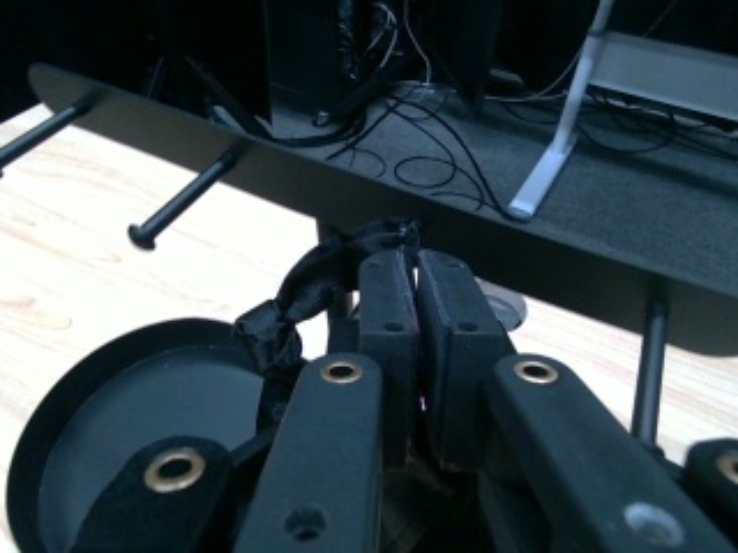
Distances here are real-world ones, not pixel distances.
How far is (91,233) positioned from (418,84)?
163.6 cm

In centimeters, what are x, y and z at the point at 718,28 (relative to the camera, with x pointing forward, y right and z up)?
(131.1, 92.0, 65.2)

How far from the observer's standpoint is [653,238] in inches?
52.22

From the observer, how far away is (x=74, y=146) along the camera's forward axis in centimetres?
50.2

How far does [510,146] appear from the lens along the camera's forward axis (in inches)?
63.57

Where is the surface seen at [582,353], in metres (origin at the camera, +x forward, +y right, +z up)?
(0.329, 0.141, -0.051)

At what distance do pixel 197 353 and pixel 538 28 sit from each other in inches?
69.32

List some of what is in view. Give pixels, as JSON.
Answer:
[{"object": "black strap", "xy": [284, 312]}]

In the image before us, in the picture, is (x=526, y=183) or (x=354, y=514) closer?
(x=354, y=514)

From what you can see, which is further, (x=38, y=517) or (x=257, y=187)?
(x=38, y=517)

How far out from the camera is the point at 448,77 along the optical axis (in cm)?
171.5

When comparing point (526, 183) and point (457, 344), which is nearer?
point (457, 344)

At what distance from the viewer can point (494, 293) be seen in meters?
0.37

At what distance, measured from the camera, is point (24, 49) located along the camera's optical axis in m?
1.09

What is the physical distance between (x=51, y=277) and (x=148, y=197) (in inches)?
4.25

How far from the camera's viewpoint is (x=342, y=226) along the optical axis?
0.520ft

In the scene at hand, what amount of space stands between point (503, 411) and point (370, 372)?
19 millimetres

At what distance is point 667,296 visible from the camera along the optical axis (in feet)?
0.40
